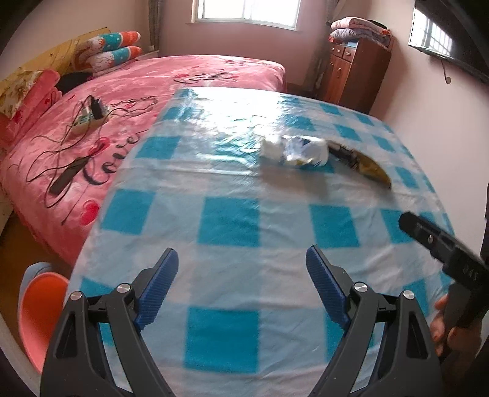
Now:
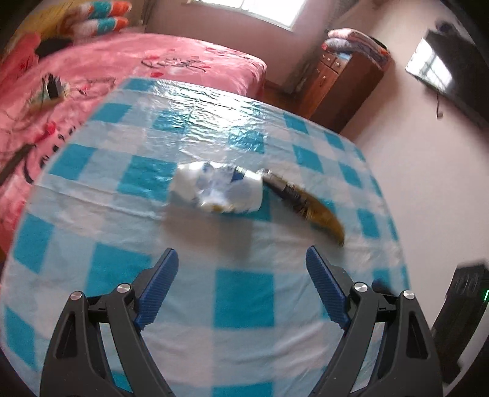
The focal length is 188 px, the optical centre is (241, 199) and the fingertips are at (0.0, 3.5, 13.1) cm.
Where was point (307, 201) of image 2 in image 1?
[358, 157]
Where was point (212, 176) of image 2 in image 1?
[288, 143]
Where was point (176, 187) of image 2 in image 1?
[265, 151]
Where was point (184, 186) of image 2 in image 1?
[272, 149]
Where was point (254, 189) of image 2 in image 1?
[322, 147]
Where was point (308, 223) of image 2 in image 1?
[361, 174]
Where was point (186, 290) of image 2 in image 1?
[291, 220]
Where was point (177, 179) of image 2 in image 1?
[265, 146]
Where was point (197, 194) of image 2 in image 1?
[283, 154]
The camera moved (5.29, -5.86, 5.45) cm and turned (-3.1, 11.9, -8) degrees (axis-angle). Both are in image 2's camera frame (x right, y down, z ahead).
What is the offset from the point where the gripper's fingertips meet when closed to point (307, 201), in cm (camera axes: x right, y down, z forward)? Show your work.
Same point in image 1: (358, 157)
Lens distortion: too large to triangulate
Depth ≈ 21.4 cm
Right of the camera ≈ 7.9 cm
Down from the camera ≈ 0.2 cm
Offset = (right, down, depth) - fingertips = (7.9, 0.2, 21.4) - (0.0, 3.5, 13.1) = (7.9, -3.3, 8.3) cm
Between the fingers? no
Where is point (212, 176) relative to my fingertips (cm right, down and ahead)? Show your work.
Same point in image 1: (288, 143)
Lens distortion: too large to triangulate
Depth ≈ 18.6 cm
Right of the camera = (x - centre x) × depth / focal length = (212 - 241) × 18.6 / 188 = -2.9 cm
Down from the camera = (y - centre y) × depth / focal length = (176 - 199) × 18.6 / 188 = -2.3 cm
Offset = (right, down, depth) - fingertips = (-2.9, -2.3, 18.6) - (0.0, 3.5, 13.1) = (-2.9, -5.8, 5.5) cm
Between the fingers? no
